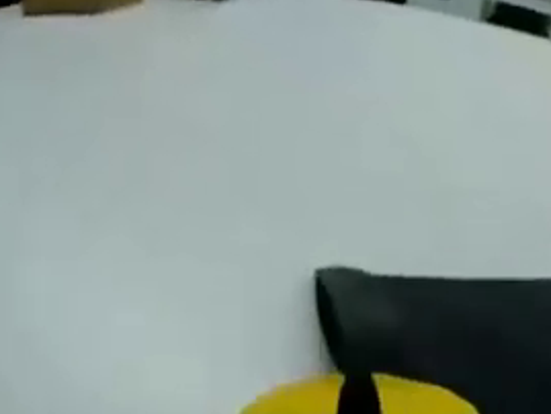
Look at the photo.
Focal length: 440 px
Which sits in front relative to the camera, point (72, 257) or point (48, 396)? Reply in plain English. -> Looks like point (48, 396).
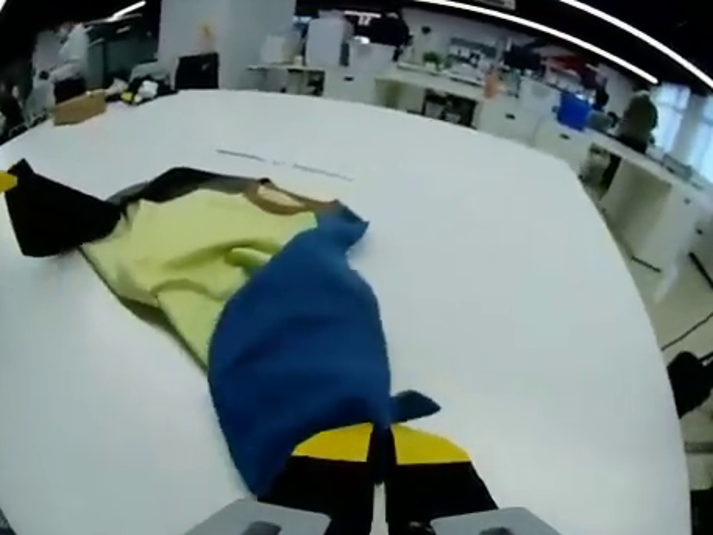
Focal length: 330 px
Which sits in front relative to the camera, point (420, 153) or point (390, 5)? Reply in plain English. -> Looks like point (420, 153).
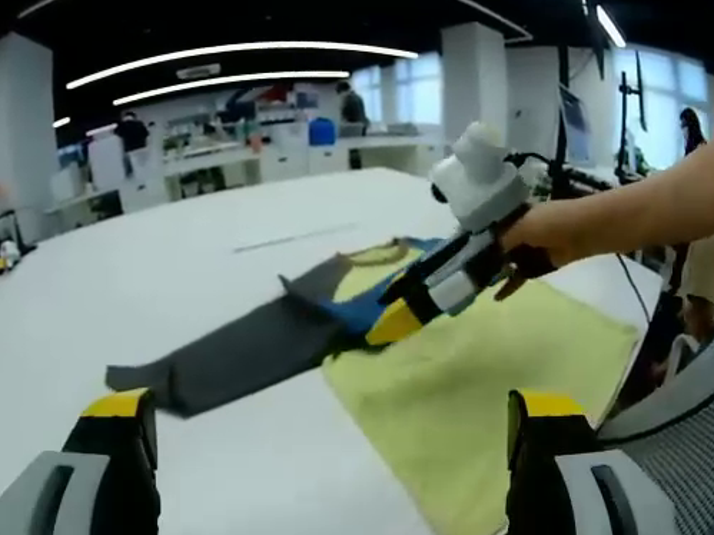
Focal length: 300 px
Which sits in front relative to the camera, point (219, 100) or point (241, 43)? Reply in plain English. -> Looks like point (241, 43).
